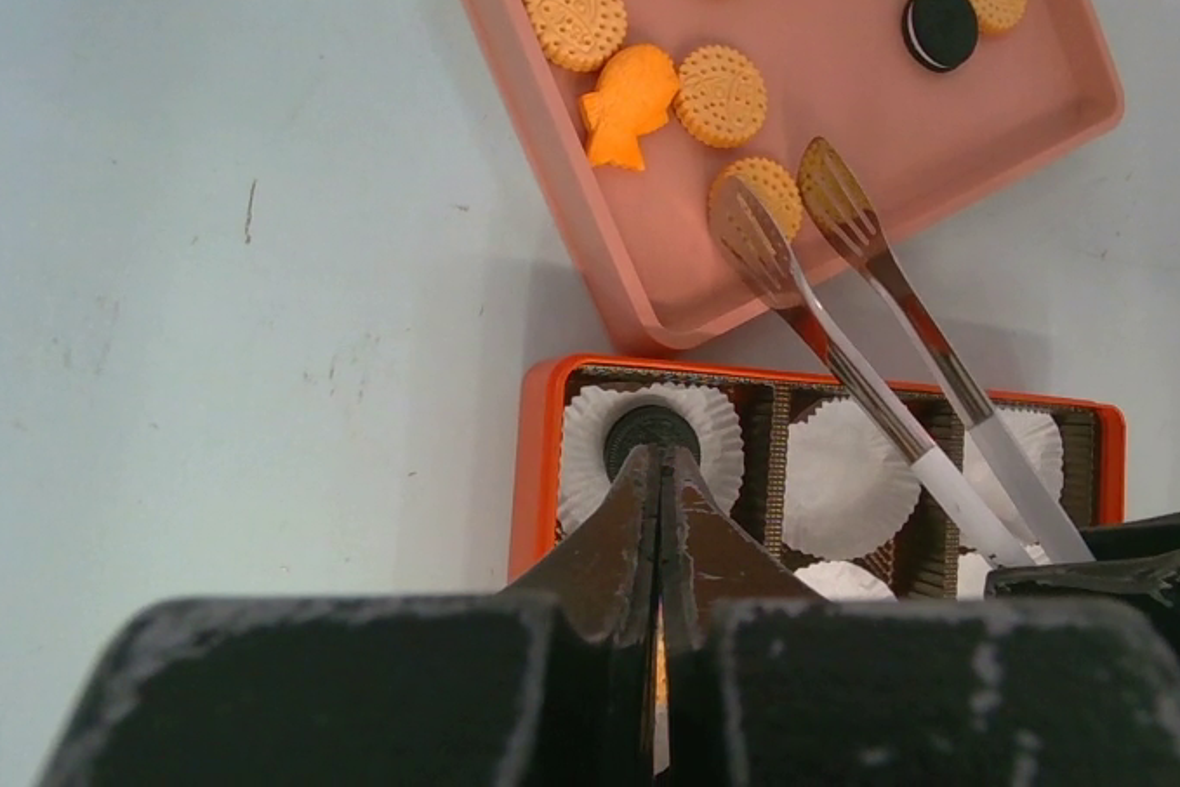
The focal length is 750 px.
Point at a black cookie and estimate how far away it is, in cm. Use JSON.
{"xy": [939, 21], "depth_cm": 40.9}
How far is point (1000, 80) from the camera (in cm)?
43.8
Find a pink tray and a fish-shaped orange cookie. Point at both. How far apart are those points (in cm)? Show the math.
Pink tray: pixel (939, 136), depth ≈ 42.1 cm
Fish-shaped orange cookie: pixel (626, 105), depth ≈ 33.2 cm
Difference across the image ≈ 17.2 cm
Depth difference = 42.1 − 33.2 = 8.9 cm
Distance = √(difference across the image² + depth difference²) = √(17.2² + 8.9²) = 19.4 cm
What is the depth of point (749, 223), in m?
0.34
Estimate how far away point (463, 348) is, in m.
0.33
